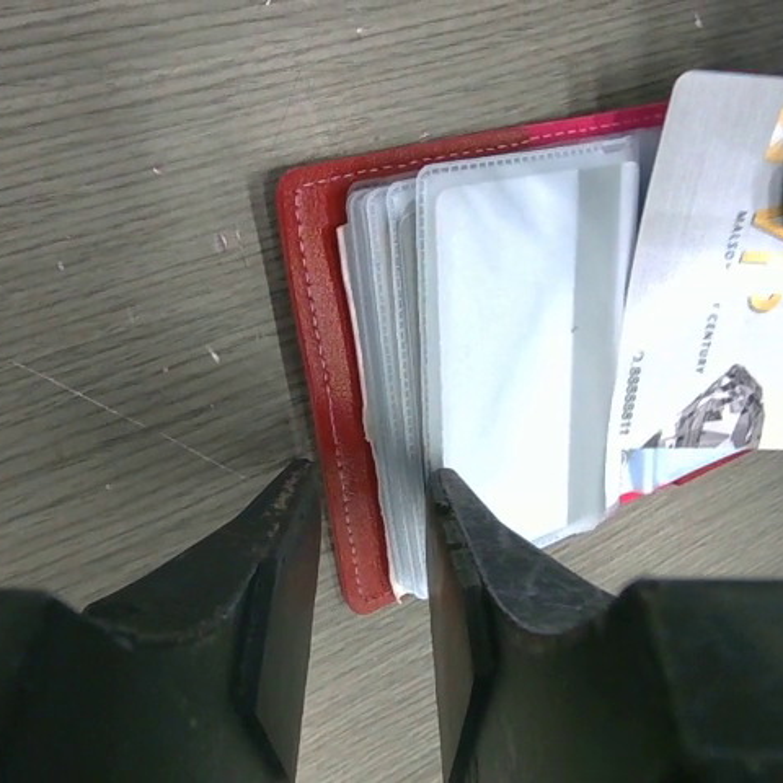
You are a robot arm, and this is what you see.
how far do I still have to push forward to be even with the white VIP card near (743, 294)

3.9 cm

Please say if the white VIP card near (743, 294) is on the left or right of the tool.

right

